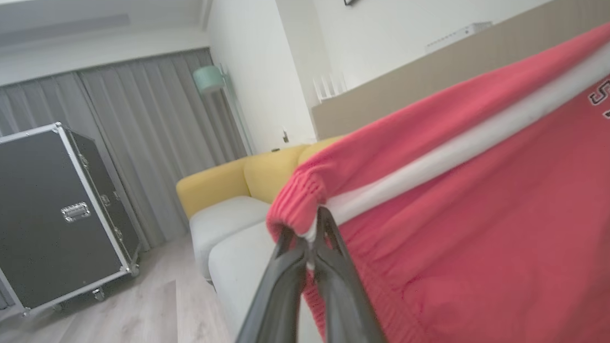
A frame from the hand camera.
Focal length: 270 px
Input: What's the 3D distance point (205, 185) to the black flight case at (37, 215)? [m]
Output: 1.17 m
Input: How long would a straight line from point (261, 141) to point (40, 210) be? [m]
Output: 1.82 m
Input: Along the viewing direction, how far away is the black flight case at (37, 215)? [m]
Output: 1.75 m
